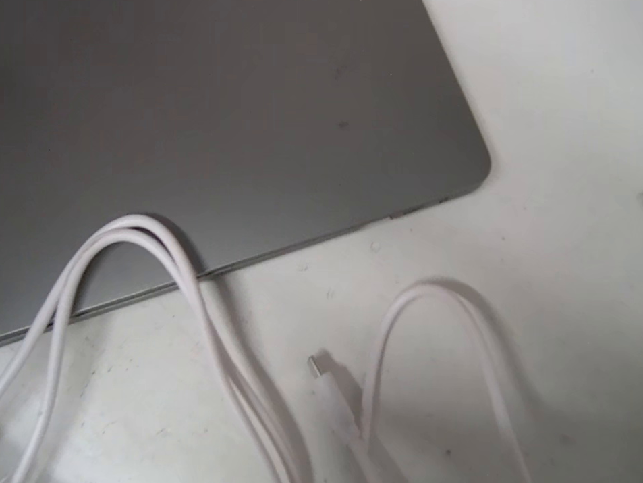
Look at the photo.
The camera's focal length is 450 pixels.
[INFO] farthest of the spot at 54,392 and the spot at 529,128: the spot at 529,128
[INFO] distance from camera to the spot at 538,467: 15 centimetres
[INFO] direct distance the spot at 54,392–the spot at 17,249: 5 centimetres
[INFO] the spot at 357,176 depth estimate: 17 centimetres
